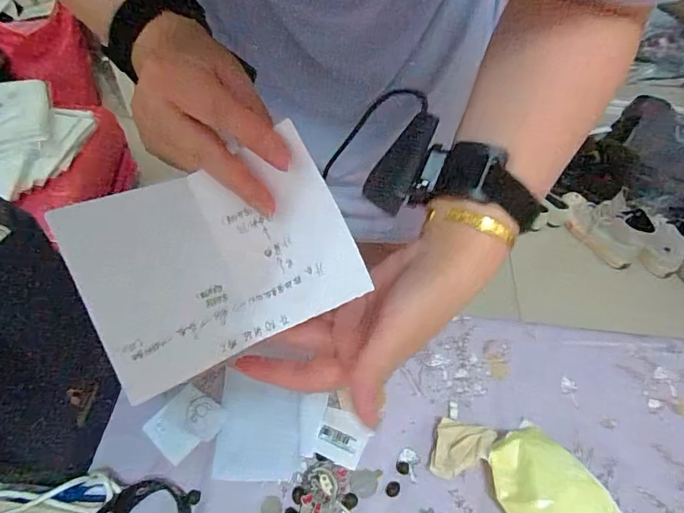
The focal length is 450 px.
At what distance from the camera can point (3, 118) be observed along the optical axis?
89.8cm

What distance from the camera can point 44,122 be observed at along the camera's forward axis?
3.079 feet

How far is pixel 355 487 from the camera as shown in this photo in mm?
406

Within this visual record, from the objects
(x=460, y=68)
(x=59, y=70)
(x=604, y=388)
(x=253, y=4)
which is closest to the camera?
(x=253, y=4)

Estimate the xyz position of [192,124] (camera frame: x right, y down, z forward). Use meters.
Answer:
(-0.082, -0.072, 0.243)

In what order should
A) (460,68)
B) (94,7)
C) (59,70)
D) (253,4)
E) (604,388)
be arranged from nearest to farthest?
1. (94,7)
2. (253,4)
3. (460,68)
4. (604,388)
5. (59,70)

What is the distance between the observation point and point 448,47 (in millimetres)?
441

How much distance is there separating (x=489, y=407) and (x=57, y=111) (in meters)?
1.036

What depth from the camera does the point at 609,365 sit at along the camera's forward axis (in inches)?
20.63

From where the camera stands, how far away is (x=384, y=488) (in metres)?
0.408

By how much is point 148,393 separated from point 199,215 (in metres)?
0.100

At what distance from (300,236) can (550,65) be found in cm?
17.9

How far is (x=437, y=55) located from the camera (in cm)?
44.4

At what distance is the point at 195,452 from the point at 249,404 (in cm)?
6.3

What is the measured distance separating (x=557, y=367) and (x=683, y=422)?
0.138 meters

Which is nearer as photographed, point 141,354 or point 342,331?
point 141,354

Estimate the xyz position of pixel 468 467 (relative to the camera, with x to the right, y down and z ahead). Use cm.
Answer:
(11.9, 19.8, 41.9)

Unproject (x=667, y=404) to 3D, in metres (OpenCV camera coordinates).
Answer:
(0.360, 0.163, 0.495)

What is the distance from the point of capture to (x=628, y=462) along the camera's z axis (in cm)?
44.4

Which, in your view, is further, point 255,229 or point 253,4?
point 253,4

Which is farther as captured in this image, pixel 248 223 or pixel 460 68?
pixel 460 68

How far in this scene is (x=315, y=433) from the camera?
16.81 inches

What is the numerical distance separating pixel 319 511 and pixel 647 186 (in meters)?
1.318
